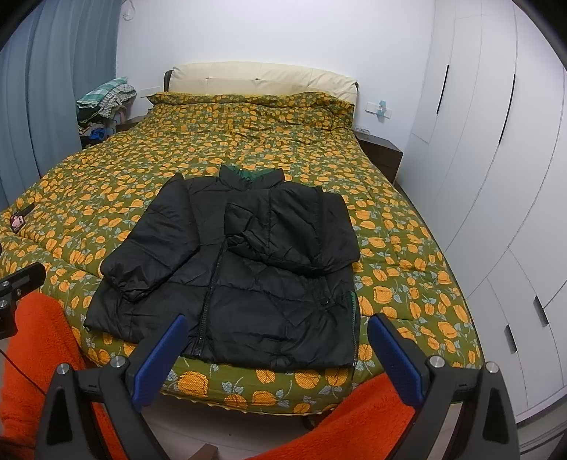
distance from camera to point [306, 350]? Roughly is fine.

about 29 cm

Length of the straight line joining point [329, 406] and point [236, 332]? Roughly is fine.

about 19 cm

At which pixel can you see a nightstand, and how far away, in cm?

[382, 151], 162 cm

